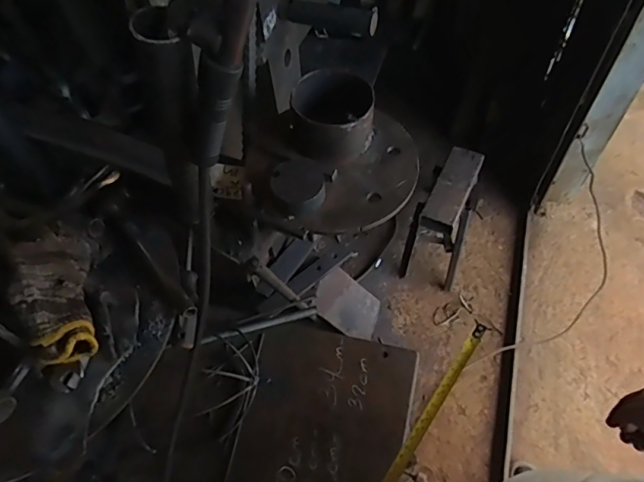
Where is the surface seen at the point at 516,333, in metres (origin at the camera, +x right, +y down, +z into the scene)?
(0.582, 0.276, 1.409)

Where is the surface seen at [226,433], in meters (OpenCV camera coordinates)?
(-0.167, 0.335, 0.821)

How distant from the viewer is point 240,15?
383 mm

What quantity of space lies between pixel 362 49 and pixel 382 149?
95.6 centimetres

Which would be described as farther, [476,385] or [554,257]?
[554,257]

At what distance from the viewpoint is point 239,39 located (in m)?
0.399

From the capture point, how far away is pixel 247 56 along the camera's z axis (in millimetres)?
692

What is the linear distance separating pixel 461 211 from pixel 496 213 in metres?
0.377

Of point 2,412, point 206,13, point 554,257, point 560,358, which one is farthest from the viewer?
point 554,257

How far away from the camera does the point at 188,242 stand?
27.59 inches

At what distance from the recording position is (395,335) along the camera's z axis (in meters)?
1.434

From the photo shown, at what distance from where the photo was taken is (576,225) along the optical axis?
164.1cm

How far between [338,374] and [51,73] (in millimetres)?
1325

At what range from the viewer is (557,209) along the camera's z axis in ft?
5.330

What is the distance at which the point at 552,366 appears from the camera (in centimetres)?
137.9

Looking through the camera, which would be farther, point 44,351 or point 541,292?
point 541,292

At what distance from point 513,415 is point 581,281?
1.799ft

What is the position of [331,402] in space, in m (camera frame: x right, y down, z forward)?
(0.017, 0.287, 0.834)

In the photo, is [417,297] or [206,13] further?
[417,297]

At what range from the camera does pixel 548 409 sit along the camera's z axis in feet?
4.309

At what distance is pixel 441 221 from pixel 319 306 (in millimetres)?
405

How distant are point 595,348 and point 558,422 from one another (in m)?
0.276

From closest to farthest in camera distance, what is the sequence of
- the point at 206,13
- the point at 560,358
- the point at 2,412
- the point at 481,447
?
the point at 206,13 < the point at 2,412 < the point at 481,447 < the point at 560,358
